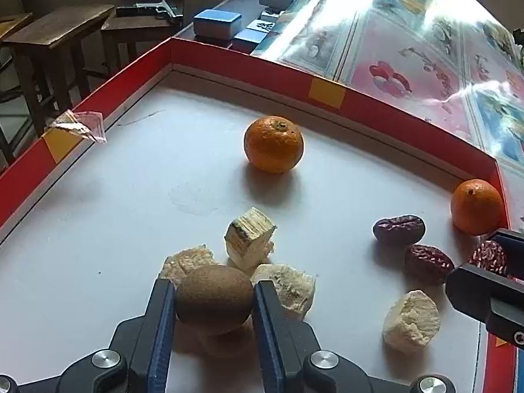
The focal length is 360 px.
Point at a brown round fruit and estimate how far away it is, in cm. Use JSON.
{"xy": [215, 295], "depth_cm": 11.1}
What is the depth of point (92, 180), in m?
0.198
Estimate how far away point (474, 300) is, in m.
0.101
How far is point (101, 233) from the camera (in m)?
0.176
